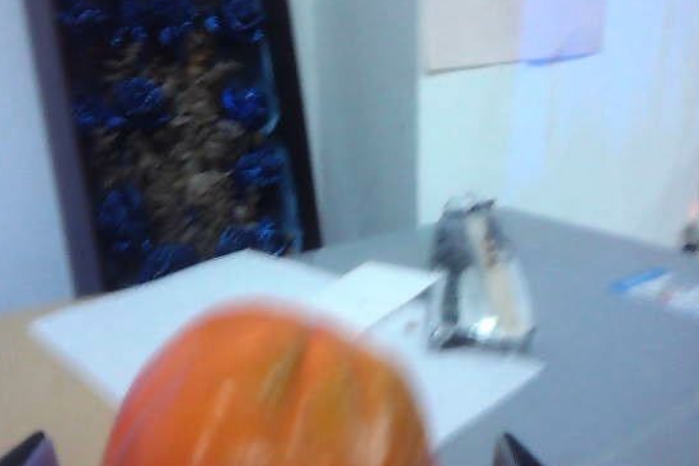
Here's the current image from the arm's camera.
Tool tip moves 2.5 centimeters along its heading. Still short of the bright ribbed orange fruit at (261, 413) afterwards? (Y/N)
N
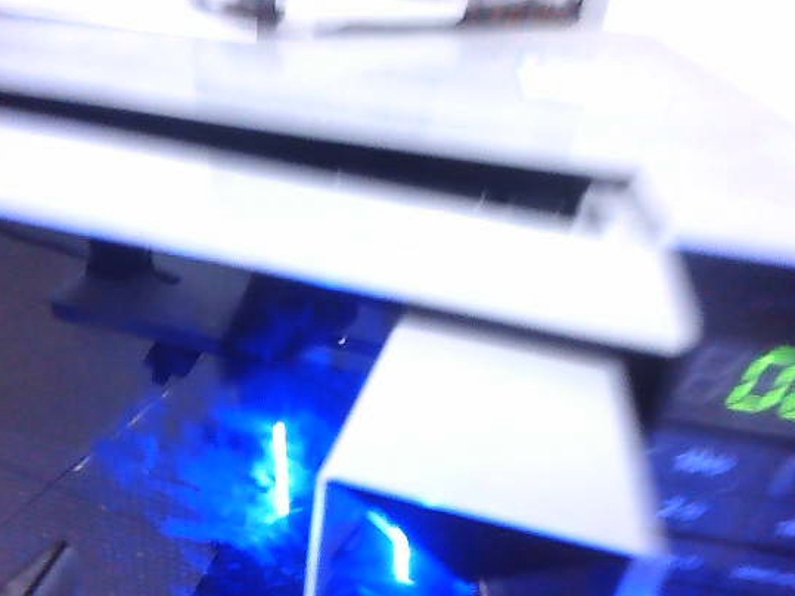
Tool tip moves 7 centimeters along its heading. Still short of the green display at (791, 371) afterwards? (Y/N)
N
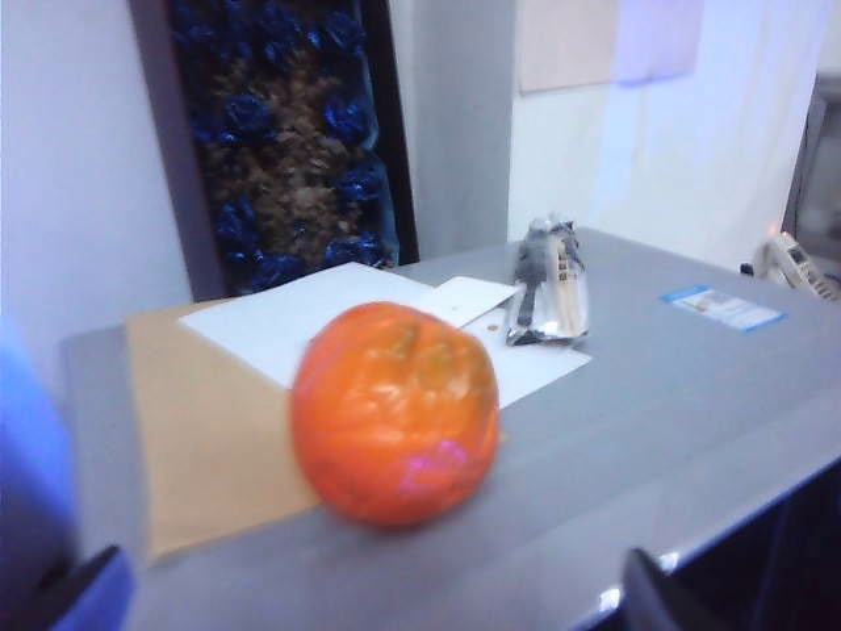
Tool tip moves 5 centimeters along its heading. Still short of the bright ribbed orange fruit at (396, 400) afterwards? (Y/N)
Y
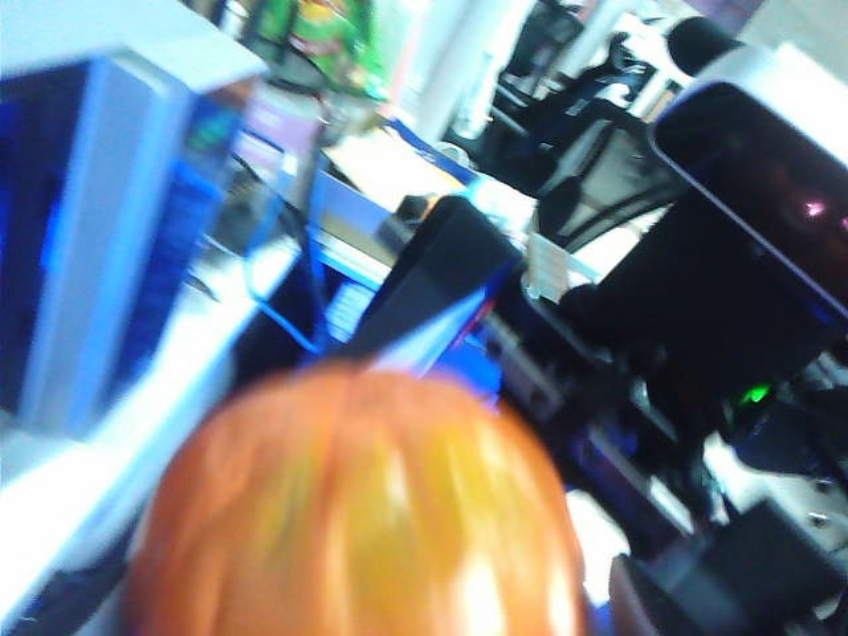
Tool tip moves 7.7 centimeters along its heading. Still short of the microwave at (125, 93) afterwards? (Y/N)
Y
